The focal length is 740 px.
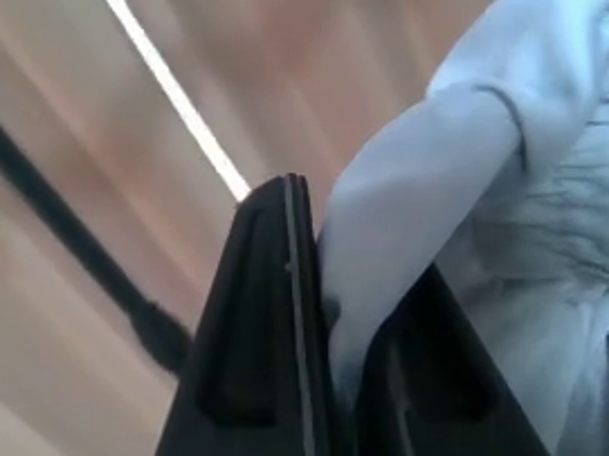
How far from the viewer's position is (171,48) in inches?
28.18

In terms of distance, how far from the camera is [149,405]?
1.018 m

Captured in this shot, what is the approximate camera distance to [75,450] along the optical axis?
99.5cm

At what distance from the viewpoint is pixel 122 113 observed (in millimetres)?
747

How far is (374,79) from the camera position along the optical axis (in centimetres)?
82.0

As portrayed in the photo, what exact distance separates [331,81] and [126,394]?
0.510m

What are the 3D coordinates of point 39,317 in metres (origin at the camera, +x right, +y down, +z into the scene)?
(-0.323, 0.108, 0.870)

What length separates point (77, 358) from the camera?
0.928 m

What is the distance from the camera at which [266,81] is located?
777 mm

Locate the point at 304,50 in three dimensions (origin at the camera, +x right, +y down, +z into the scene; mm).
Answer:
(-2, -186, 773)

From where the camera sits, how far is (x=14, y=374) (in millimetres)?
890

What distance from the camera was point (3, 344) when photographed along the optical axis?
2.830 ft

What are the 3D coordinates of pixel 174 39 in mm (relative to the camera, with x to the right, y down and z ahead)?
(-129, -185, 712)
